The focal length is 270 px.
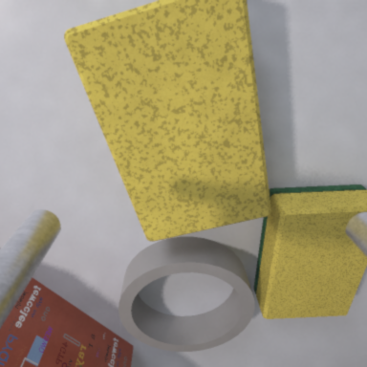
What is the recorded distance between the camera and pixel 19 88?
0.438ft

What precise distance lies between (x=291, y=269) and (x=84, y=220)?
0.436 feet

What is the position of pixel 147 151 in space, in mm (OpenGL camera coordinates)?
(-16, 14, -120)

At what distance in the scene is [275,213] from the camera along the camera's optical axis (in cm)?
15.3

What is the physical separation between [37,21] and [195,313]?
0.726 ft

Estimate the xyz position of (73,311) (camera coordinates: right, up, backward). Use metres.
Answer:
(-0.086, -0.100, -0.208)

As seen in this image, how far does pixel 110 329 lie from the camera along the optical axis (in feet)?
0.747

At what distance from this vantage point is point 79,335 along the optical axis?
201 mm

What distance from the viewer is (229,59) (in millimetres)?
103

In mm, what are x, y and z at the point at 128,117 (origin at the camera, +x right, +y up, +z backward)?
(-23, 28, -112)

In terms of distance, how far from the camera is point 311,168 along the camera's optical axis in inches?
6.35

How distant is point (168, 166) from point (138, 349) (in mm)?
202

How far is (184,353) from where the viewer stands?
248 mm

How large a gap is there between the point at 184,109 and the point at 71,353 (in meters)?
0.187

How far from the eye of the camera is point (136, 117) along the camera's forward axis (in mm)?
112

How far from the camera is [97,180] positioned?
0.160 metres
